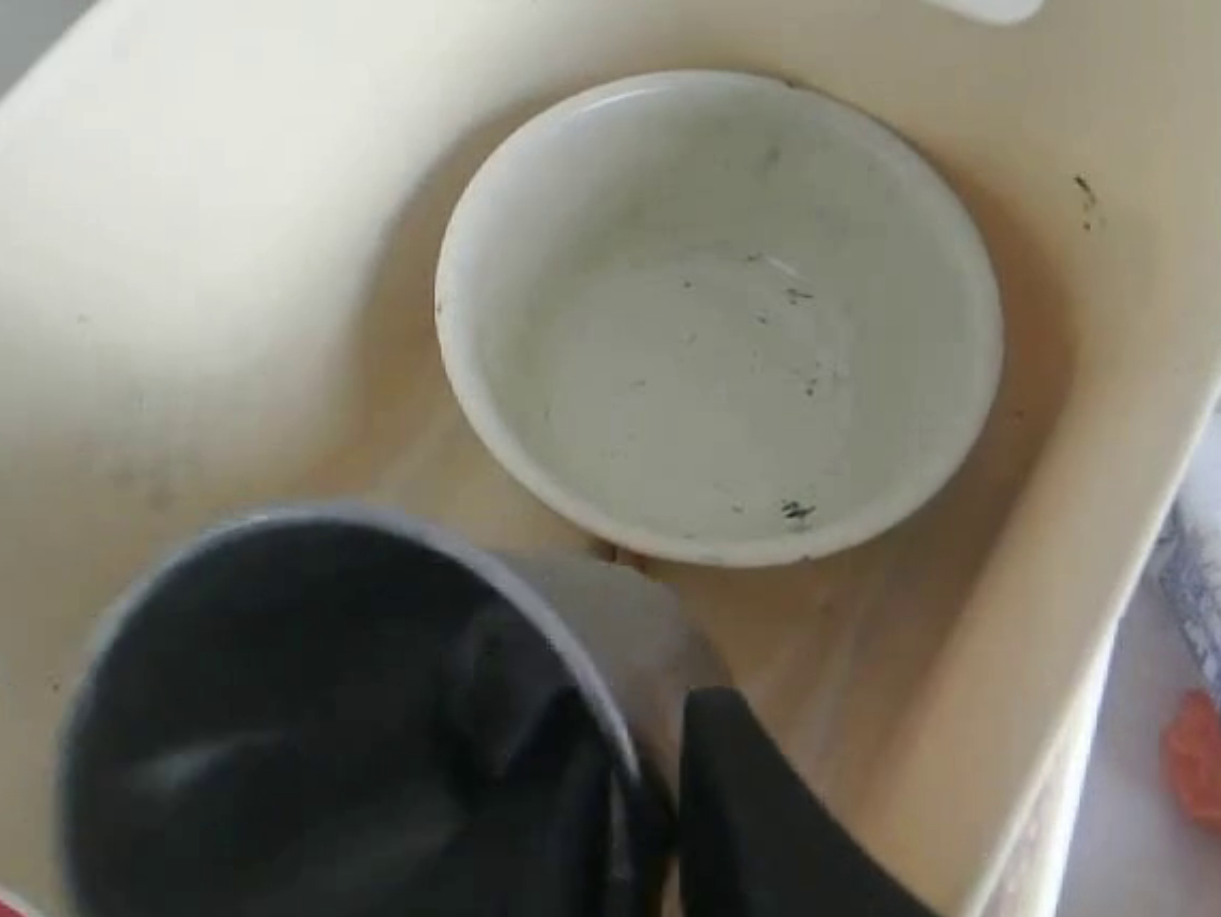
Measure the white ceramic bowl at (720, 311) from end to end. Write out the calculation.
Actual span ≈ 12.5 cm
Edges: (435, 319), (1001, 319)
Span in pixels = 1001 - 435 = 566 px
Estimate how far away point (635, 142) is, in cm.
26.4
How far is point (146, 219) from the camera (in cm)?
19.6
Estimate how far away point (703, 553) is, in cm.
21.2
